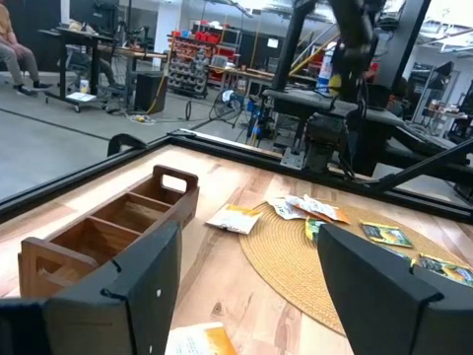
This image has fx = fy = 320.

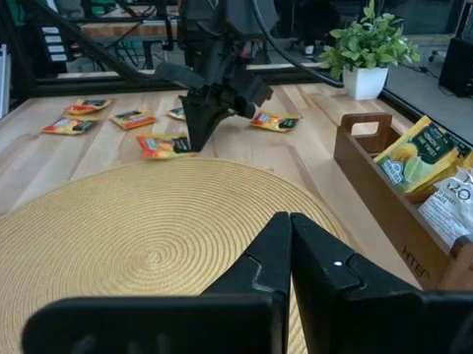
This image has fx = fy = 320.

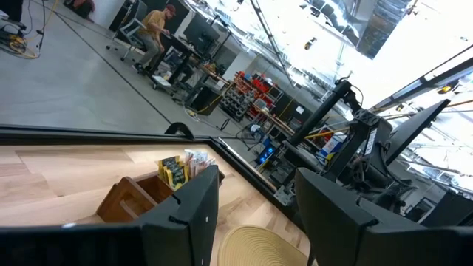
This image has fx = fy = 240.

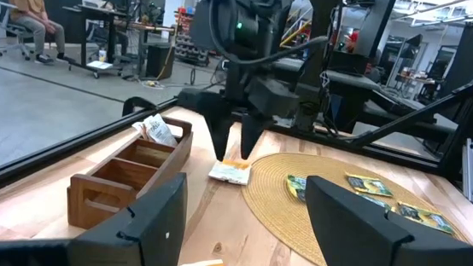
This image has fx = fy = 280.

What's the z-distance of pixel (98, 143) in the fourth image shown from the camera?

~0.56 m.

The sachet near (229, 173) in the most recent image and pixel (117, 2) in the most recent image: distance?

~4.20 m.

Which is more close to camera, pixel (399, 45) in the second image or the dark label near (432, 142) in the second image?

The dark label near (432, 142) in the second image.

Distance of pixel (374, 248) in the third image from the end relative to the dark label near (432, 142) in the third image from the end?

~0.12 m.

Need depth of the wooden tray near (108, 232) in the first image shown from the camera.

~0.36 m.

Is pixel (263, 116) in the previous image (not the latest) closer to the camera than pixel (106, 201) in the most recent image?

No.

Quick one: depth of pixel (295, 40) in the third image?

~4.51 m.

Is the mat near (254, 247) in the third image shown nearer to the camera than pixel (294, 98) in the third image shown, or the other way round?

The mat near (254, 247) in the third image shown.

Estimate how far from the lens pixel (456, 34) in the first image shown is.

~4.09 m.

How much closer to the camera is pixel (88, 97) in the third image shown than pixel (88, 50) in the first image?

1.57 m.

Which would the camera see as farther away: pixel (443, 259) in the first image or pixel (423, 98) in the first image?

Pixel (423, 98) in the first image.

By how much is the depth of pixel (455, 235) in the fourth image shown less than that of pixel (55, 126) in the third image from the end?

0.09 m.

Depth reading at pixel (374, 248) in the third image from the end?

~0.31 m.

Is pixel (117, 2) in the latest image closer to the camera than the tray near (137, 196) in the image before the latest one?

No.

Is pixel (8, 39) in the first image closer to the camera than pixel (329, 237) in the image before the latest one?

No.

